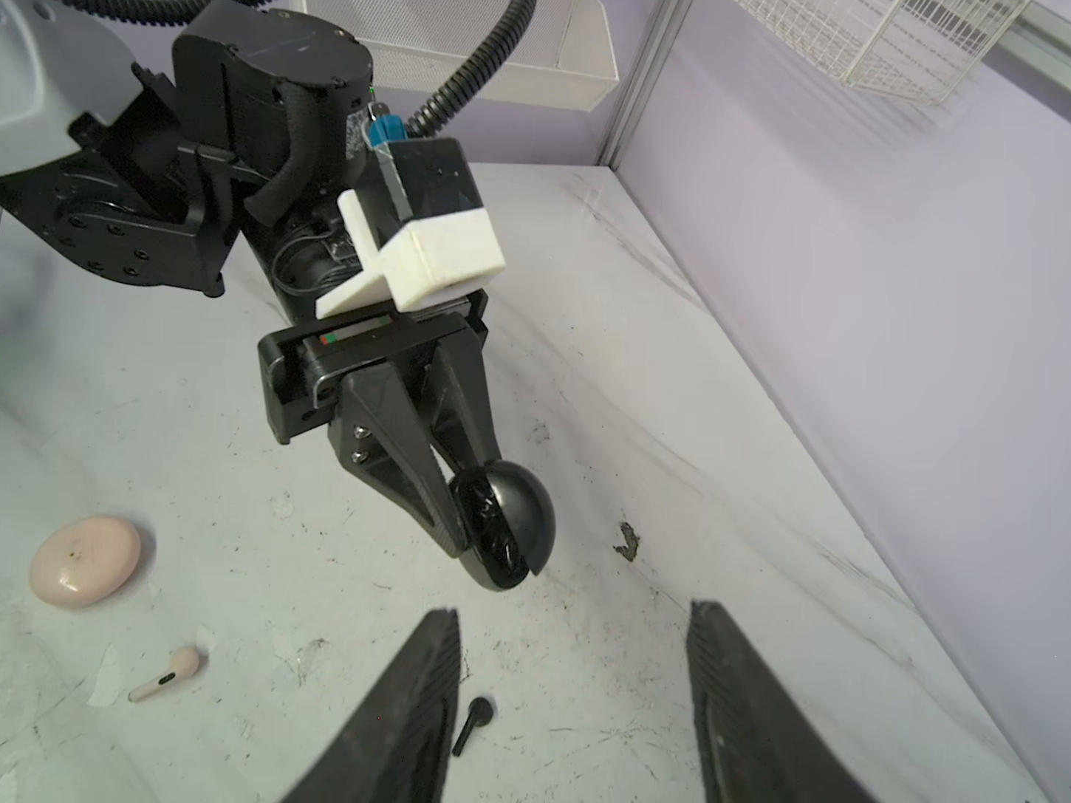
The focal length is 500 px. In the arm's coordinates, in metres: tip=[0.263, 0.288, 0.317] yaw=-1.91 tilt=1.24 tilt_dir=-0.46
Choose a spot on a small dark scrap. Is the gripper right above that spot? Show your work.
Small dark scrap: pixel (625, 549)
Where the gripper would land: (399, 780)
Error right in the image ≈ 0.156 m
Error up in the image ≈ 0.155 m
Image right, in the arm's axes = (cos(yaw), sin(yaw)) = (cos(-1.91), sin(-1.91)) = (-0.333, -0.943)
Image up, in the arm's axes = (-sin(yaw), cos(yaw)) = (0.943, -0.333)
Move = error right × image right + error up × image up = 0.156 × (-0.333, -0.943) + 0.155 × (0.943, -0.333) = (0.094, -0.199) m
New position = tip + move = (0.263, 0.288) + (0.094, -0.199) = (0.357, 0.089) m
Length of the move = √(0.094² + (-0.199)²) = 0.220 m
Lined up (within 0.02 m)? 0.220 ≥ 0.02, so no
